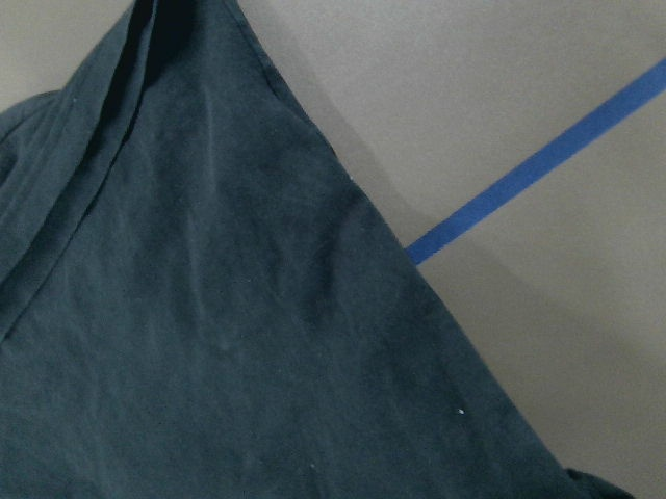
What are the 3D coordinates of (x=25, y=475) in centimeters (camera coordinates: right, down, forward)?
(-20.2, 14.9, 31.3)

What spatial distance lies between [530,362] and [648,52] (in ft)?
0.438

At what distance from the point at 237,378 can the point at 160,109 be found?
0.138m

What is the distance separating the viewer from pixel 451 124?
0.690 ft

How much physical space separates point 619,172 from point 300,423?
18.1 cm

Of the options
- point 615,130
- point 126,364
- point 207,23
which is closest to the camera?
point 615,130

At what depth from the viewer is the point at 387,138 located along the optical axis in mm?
219

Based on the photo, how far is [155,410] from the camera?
0.884 ft

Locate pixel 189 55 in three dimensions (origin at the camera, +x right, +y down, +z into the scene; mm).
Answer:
(-68, -91, 228)

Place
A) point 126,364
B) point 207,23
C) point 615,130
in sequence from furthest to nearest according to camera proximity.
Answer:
1. point 126,364
2. point 207,23
3. point 615,130

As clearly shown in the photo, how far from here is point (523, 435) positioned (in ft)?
0.653

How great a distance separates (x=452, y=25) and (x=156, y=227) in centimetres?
16.9

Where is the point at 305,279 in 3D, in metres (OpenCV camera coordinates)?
(-0.013, 0.014, 0.221)

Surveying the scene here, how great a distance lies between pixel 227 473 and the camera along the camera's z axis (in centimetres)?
26.0

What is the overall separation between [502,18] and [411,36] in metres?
0.038

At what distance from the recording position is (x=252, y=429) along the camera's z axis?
0.811ft

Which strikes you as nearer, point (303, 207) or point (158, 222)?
point (303, 207)

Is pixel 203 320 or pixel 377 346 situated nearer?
pixel 377 346

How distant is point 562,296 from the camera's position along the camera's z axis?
205 millimetres

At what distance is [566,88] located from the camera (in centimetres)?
19.6

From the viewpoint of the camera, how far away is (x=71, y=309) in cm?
27.8

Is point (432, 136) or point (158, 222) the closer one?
point (432, 136)

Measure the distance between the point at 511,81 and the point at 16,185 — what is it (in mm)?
267
